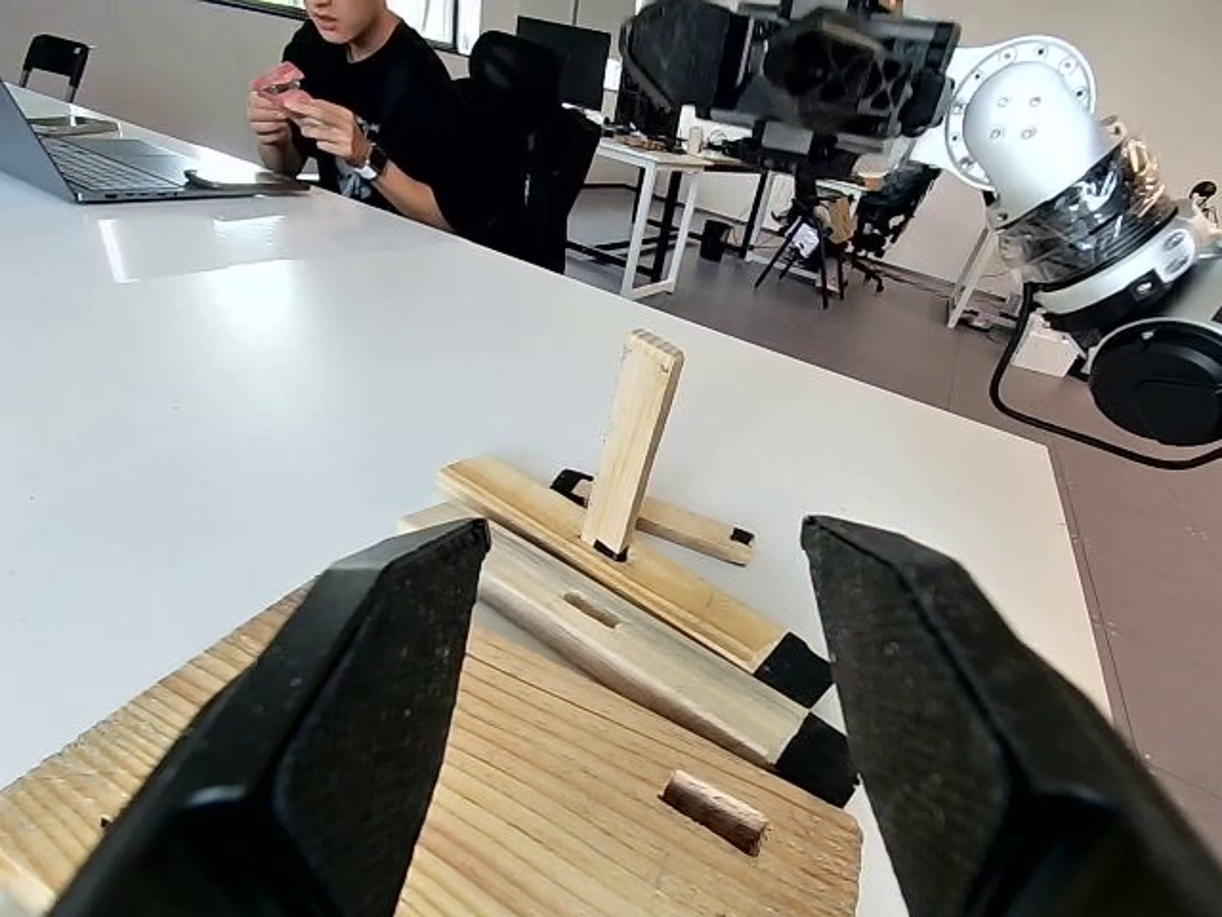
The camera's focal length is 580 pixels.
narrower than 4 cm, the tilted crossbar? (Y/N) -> Y
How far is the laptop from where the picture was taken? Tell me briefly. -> Depth: 76 cm.
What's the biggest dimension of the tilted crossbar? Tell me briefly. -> Maybe 11 cm.
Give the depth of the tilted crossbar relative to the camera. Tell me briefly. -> Looks like 27 cm.
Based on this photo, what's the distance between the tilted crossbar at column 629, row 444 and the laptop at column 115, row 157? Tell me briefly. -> The distance is about 95 cm.
